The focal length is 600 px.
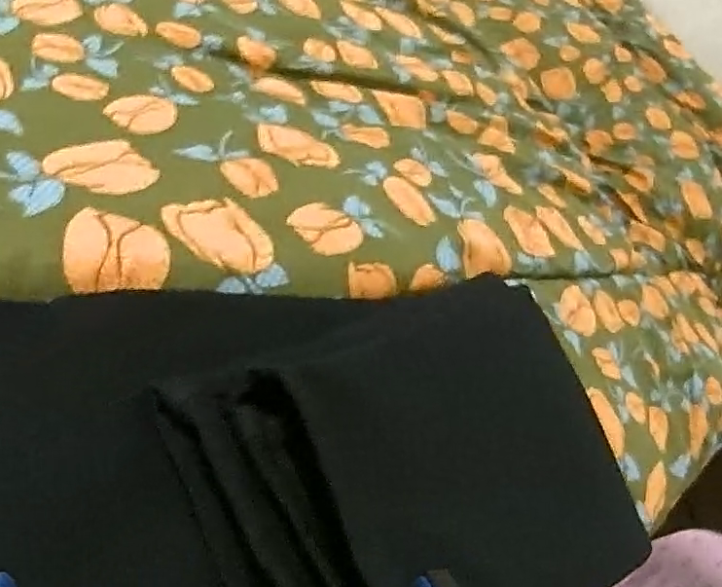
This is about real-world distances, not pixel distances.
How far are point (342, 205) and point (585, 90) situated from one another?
563 millimetres

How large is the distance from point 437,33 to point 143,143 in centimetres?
41.7

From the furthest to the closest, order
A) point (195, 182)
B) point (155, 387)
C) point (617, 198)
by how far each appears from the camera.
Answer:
1. point (617, 198)
2. point (195, 182)
3. point (155, 387)

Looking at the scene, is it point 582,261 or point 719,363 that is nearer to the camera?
point 582,261

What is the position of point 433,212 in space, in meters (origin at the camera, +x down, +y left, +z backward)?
(-0.051, -0.046, -0.374)

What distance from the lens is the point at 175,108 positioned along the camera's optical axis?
1.013 ft

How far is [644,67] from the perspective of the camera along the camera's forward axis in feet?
2.50

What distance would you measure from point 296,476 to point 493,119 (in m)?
0.44

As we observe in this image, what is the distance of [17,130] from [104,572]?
20.3 centimetres

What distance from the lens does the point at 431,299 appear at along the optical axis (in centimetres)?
29.8

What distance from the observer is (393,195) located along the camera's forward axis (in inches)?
14.08

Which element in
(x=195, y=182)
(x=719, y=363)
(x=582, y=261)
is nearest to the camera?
(x=195, y=182)

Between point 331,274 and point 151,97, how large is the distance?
0.466ft

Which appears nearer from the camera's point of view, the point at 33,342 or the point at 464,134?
the point at 33,342

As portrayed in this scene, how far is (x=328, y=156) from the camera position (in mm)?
344

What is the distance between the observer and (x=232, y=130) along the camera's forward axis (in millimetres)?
320

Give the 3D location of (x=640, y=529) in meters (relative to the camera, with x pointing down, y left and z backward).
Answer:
(0.105, -0.146, -0.261)

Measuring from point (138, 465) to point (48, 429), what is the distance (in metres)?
0.03

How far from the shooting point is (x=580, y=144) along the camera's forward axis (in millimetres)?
691

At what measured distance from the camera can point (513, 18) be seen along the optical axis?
2.466ft

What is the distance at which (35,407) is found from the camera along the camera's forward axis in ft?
0.53

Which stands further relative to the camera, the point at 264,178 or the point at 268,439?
the point at 264,178

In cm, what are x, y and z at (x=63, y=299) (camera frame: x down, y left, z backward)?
(-0.1, 10.0, -18.8)
